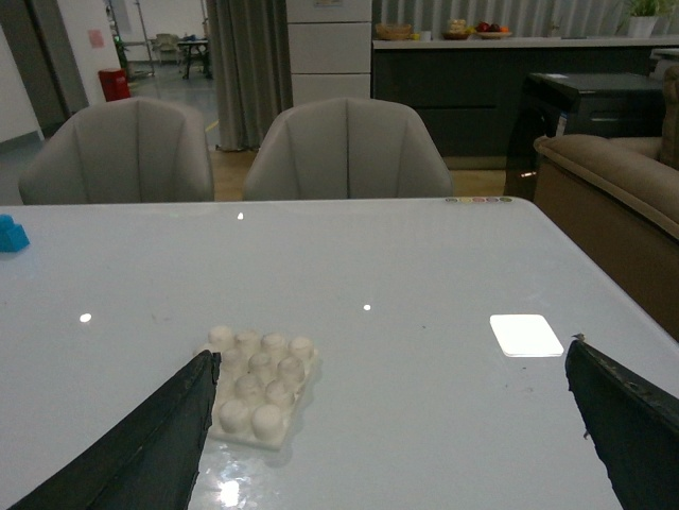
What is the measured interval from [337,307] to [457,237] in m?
0.289

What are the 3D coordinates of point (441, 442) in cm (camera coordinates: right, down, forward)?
(9.3, 16.7, 38.6)

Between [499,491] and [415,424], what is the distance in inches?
3.51

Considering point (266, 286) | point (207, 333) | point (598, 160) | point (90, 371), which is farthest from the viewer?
point (598, 160)

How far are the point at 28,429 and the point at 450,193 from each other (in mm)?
806

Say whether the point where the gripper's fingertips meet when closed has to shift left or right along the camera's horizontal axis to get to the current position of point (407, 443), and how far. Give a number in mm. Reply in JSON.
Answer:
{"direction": "right", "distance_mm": 54}

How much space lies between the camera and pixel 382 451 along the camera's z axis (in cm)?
37.9

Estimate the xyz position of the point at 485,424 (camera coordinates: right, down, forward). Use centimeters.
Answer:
(13.9, 15.7, 40.1)

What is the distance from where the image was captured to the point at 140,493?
6.9 centimetres

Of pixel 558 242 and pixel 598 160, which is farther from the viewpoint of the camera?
pixel 598 160

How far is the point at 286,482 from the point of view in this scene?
353 millimetres

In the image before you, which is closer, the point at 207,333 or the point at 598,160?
the point at 207,333

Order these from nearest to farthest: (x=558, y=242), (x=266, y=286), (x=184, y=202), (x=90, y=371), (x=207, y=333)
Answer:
(x=90, y=371) → (x=207, y=333) → (x=266, y=286) → (x=558, y=242) → (x=184, y=202)

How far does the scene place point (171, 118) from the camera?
98.1 cm

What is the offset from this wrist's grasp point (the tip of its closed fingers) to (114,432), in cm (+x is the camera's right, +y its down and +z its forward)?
(-4.7, 0.7, -2.8)

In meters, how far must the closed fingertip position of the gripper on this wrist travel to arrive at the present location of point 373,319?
0.446

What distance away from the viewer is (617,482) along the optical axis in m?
0.084

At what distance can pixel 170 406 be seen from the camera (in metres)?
0.079

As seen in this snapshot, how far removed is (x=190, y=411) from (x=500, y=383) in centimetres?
42.4

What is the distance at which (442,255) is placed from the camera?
683mm

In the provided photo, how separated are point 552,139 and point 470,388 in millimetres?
1314

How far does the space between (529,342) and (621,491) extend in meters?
0.452

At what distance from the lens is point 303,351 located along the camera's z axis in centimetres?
48.1

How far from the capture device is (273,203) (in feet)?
2.922

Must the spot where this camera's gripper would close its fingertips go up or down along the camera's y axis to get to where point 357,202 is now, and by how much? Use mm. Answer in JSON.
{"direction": "up", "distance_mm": 142}

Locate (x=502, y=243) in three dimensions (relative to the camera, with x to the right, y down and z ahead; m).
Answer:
(0.275, -0.028, 0.714)
